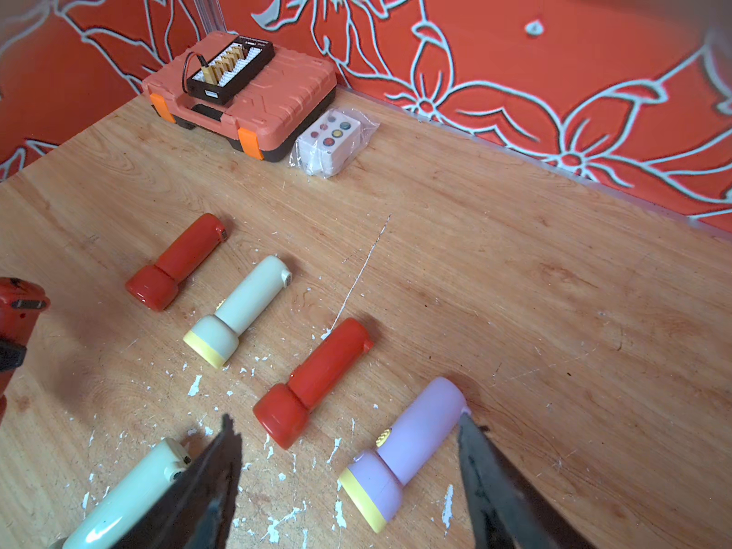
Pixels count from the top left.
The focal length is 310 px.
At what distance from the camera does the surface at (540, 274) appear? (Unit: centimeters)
About 37.4 centimeters

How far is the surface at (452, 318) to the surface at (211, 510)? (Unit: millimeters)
About 301 millimeters

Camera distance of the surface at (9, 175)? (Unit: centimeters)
About 48.1 centimeters

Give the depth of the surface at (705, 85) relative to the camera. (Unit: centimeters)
About 34.9 centimeters

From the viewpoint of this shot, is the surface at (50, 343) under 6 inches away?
No

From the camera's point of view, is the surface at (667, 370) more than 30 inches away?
No

